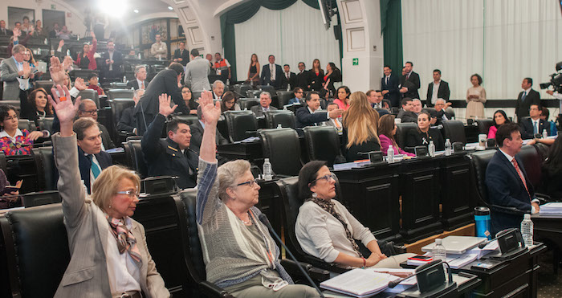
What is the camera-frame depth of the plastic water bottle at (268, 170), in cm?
352.7
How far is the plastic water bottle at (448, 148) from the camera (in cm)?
443.8
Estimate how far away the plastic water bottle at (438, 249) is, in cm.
230.5
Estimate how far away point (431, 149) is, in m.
4.336
